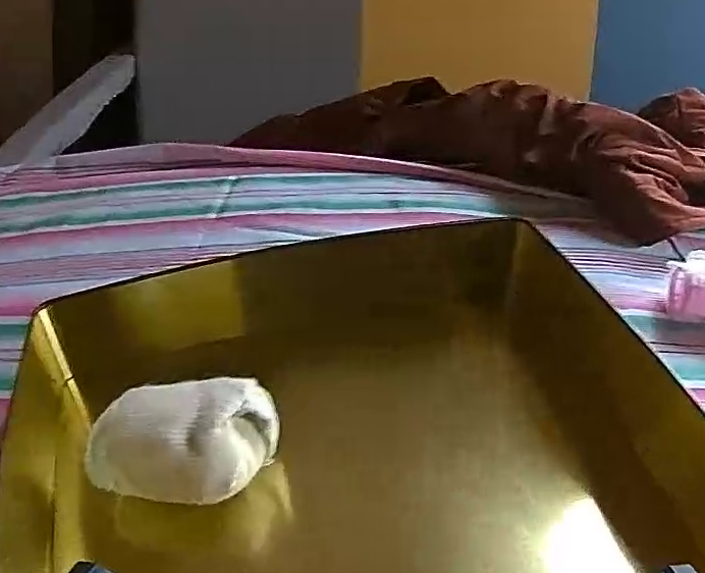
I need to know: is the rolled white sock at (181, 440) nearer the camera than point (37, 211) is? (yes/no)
Yes

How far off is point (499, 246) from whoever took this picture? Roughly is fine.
36 cm

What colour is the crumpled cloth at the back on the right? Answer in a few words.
Reddish brown

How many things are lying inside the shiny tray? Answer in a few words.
Just one

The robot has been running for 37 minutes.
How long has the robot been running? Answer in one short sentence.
The robot has been running for 37 minutes.

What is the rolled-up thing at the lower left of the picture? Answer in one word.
Sock

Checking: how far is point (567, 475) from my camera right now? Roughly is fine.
27 cm

